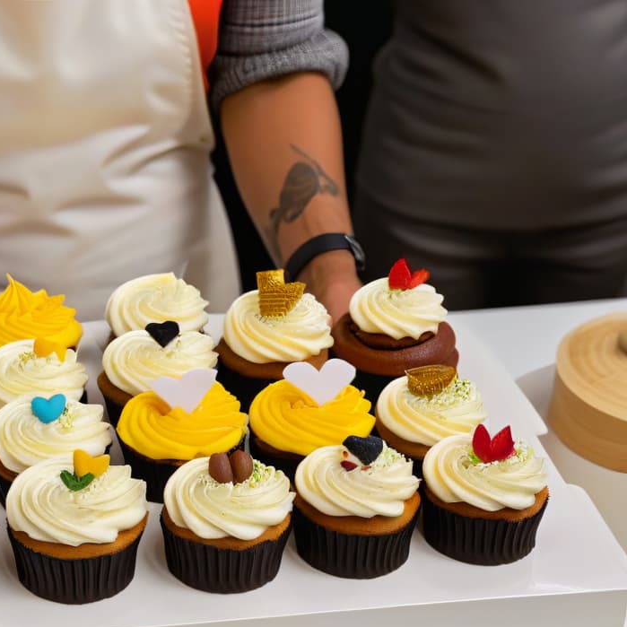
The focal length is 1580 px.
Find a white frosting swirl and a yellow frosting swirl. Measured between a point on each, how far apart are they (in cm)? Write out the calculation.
White frosting swirl: pixel (75, 507), depth: about 82.8 cm
Yellow frosting swirl: pixel (182, 425), depth: about 89.1 cm
Offset across the image: about 6.9 cm
Depth offset = 89.1 - 82.8 = 6.3 cm
Distance = sqrt(offset across the image^2 + depth offset^2) = sqrt(6.9^2 + 6.3^2) = 9.3 cm
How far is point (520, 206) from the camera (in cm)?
128.7
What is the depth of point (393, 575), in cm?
82.7
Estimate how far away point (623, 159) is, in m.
1.263
